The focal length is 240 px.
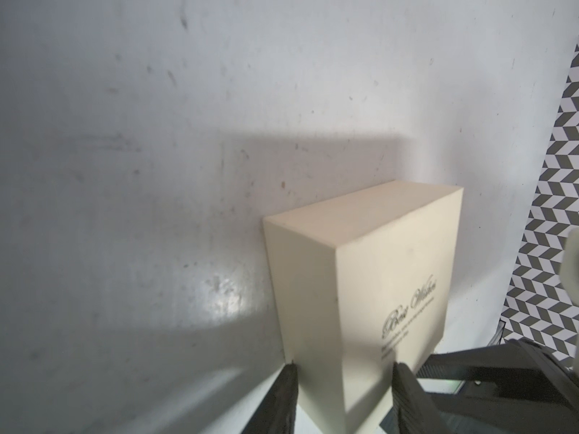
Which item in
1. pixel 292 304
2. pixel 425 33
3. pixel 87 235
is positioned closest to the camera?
pixel 87 235

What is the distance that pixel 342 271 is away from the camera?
5.9cm

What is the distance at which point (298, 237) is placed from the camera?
68mm

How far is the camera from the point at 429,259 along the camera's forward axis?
89 mm

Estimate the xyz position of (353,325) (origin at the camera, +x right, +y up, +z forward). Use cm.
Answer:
(1.8, -2.9, 6.5)

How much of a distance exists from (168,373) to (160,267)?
0.031 m

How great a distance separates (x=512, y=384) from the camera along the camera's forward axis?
10.3cm

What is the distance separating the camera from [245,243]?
8.1 cm

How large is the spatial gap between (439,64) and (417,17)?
0.031m

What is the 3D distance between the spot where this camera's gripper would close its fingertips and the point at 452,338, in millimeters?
290

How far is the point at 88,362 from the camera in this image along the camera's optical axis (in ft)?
0.209

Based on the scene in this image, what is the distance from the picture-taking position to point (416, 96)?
0.116m

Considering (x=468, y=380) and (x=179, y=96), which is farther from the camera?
(x=468, y=380)

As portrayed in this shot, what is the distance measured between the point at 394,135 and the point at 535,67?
11.36 inches

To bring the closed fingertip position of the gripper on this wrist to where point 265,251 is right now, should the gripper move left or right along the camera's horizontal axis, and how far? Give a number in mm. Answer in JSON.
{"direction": "left", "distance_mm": 22}

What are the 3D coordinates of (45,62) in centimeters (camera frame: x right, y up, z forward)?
(-4.2, 2.5, 5.1)

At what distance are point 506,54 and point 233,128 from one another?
0.245m

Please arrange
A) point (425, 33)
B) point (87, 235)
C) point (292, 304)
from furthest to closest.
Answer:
1. point (425, 33)
2. point (292, 304)
3. point (87, 235)

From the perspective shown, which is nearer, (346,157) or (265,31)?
(265,31)

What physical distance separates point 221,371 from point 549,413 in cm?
12.8

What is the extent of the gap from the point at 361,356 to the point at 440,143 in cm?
13.4

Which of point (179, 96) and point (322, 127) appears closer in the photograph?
point (179, 96)

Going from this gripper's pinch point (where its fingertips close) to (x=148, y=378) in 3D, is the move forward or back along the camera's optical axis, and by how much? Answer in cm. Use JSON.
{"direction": "back", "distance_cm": 1.9}

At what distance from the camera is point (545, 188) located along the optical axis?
436 mm

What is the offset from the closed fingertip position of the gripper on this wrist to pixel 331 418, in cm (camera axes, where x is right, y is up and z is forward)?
(-0.1, -0.8, -1.5)

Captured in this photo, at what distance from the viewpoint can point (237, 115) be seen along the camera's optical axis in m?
0.070

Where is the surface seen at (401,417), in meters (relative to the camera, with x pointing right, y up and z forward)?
(0.036, -0.060, 0.070)
